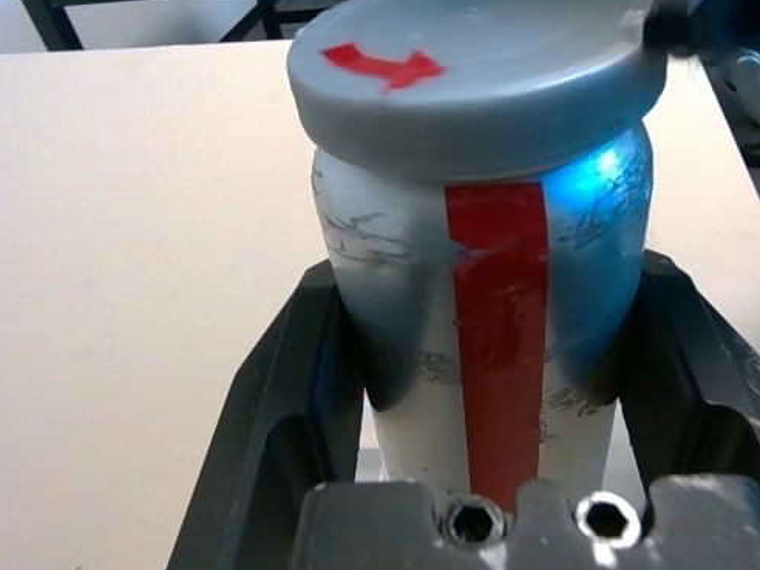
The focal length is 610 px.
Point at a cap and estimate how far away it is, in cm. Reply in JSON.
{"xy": [499, 70], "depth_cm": 7.6}
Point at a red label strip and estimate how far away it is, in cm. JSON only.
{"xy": [400, 76], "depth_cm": 7.9}
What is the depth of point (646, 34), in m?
0.078
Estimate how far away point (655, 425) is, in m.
0.092
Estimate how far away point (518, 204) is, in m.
0.079
